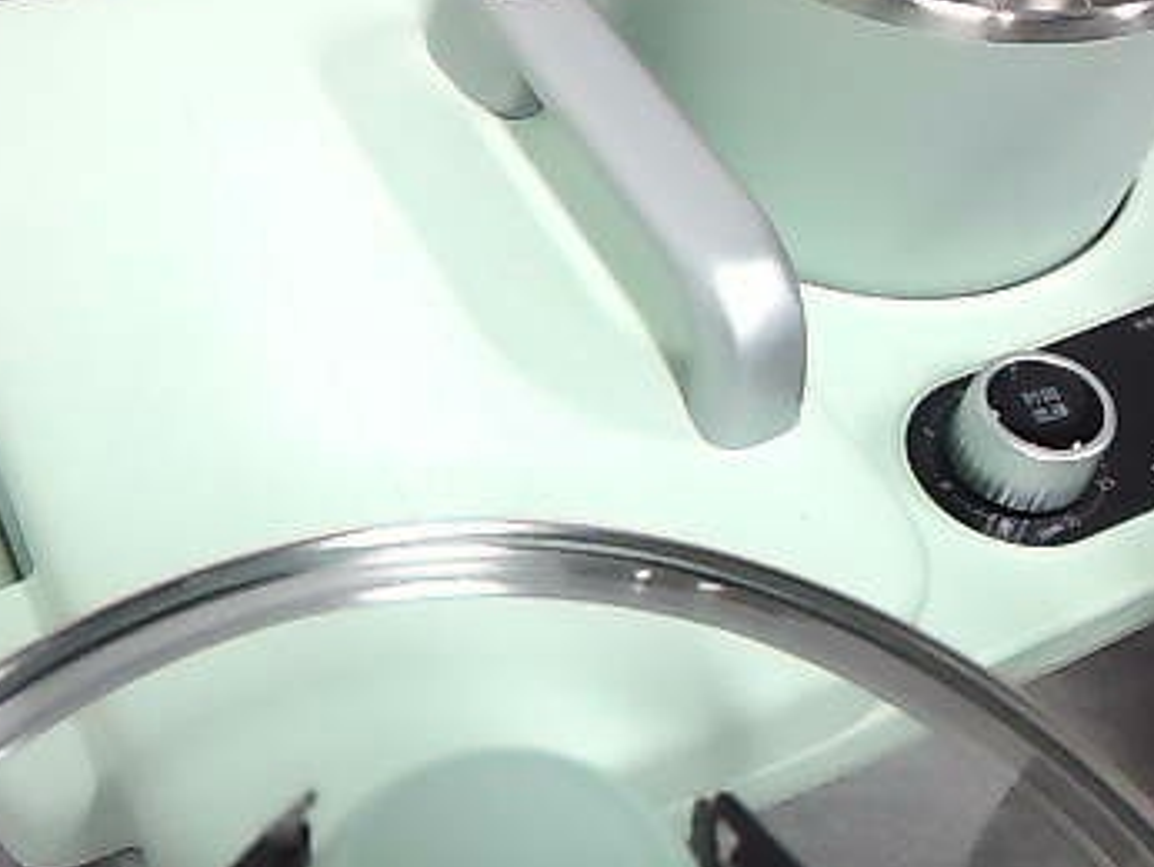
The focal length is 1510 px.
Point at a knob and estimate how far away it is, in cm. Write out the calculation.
Location: (1032, 428)
Opposite edges: (995, 501), (1066, 358)
Span in pixels = √((1066 − 995)² + (501 − 358)²) = 160 px
Physical span ≈ 3.9 cm
Depth = focal length × physical span ÷ span in pixels = 1510 × 3.9 ÷ 160 = 36.8 cm
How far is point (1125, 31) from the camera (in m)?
0.322
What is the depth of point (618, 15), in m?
0.387
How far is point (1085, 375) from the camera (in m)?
0.351
